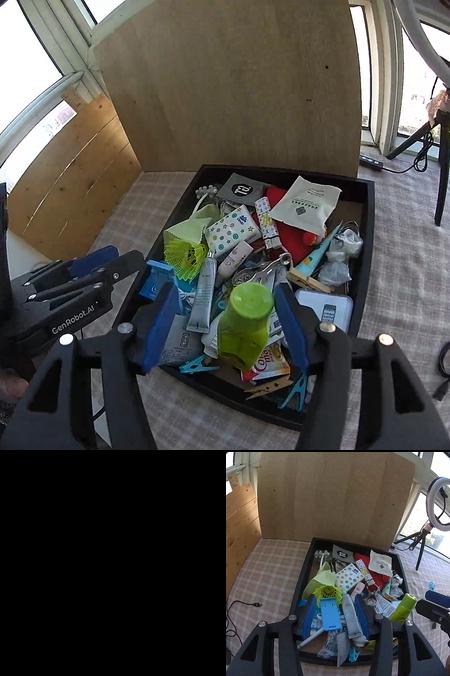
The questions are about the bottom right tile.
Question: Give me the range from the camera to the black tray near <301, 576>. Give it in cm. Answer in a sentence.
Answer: The range from the camera to the black tray near <301, 576> is 25 centimeters.

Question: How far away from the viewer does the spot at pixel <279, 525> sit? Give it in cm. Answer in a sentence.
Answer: In camera coordinates, the spot at pixel <279, 525> has a depth of 34 centimeters.

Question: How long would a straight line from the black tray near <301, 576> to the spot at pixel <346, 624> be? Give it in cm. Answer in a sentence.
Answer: The black tray near <301, 576> and the spot at pixel <346, 624> are 15 centimeters apart.

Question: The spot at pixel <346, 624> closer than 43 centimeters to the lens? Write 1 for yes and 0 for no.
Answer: 1

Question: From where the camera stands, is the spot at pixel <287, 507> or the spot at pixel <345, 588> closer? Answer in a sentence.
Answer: Between the spot at pixel <287, 507> and the spot at pixel <345, 588>, the one more in the foreground is the spot at pixel <345, 588>.

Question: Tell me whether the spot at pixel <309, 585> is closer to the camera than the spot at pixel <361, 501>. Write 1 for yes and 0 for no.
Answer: 1

